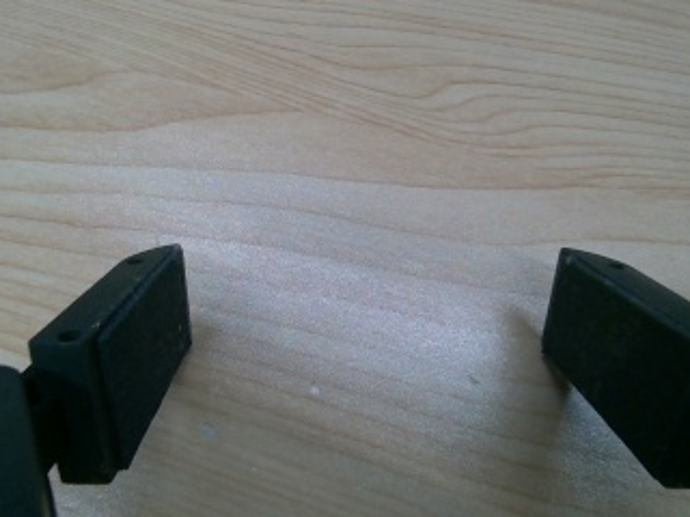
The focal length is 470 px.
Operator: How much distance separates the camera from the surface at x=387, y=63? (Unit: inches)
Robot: 5.6 inches
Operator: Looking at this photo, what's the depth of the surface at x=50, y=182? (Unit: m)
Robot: 0.119 meters
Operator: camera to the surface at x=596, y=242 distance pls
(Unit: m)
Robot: 0.116 meters
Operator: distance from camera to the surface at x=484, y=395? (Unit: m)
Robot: 0.099 meters
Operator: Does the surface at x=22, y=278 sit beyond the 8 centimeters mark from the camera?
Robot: Yep
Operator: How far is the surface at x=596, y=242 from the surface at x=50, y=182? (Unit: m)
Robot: 0.139 meters
